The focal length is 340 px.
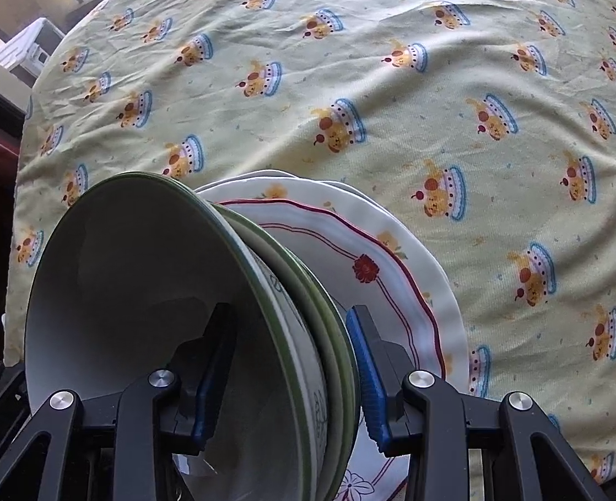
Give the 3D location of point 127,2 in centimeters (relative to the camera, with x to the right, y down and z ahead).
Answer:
(-22.8, -31.3, 29.9)

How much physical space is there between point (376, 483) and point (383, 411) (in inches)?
3.53

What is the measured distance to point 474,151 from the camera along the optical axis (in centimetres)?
20.2

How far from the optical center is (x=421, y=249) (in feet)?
0.507

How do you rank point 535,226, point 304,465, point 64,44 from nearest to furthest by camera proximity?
point 304,465 → point 535,226 → point 64,44

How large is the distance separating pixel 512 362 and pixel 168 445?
0.191m

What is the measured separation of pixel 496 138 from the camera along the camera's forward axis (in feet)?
0.660

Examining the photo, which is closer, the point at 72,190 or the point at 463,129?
the point at 463,129

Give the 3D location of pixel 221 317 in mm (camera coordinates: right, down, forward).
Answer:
(-27, 21, 103)

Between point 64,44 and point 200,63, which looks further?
point 64,44

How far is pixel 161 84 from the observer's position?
250mm

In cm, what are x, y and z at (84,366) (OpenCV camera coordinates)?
(-9.2, 5.0, 11.4)

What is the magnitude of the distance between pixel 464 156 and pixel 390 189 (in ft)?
0.191

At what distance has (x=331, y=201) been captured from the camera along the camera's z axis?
166mm

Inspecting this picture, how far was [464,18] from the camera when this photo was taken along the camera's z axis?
8.87 inches

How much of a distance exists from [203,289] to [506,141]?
214mm

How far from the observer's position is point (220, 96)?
240 millimetres

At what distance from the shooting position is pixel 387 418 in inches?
2.81

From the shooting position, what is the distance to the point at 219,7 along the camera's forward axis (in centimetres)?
26.3

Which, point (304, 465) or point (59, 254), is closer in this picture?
point (304, 465)

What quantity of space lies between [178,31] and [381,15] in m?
0.196

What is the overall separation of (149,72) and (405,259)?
27.2 cm

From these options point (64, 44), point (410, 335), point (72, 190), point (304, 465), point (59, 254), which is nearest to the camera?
point (304, 465)
